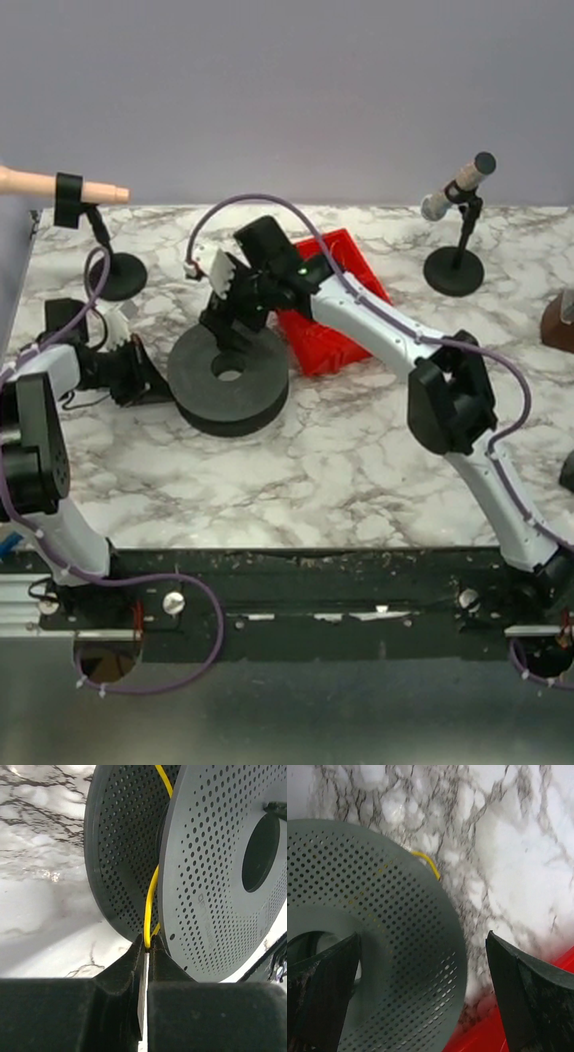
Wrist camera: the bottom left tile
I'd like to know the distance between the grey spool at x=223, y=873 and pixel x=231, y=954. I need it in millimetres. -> Somewhere around 78 millimetres.
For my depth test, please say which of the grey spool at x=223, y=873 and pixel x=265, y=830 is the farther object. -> Pixel x=265, y=830, I'd say.
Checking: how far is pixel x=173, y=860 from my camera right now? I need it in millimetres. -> Its depth is about 95 millimetres.
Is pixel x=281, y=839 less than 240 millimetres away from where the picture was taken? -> yes
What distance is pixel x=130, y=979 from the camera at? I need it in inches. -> About 3.1 inches from the camera.
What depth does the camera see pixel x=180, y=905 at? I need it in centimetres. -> The depth is 10.9 centimetres.
